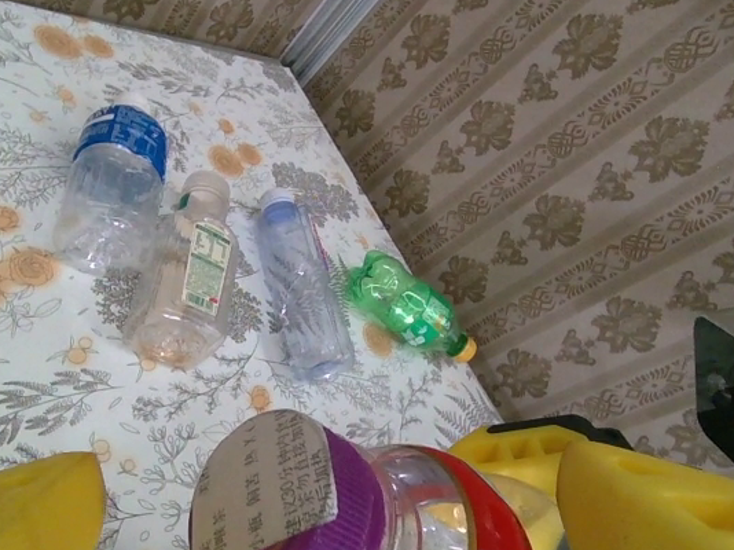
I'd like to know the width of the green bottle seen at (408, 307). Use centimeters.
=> 6.2 cm
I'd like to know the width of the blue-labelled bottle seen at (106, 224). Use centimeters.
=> 6.2 cm
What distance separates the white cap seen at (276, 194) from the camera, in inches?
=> 19.8 in
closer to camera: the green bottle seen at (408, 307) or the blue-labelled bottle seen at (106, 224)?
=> the blue-labelled bottle
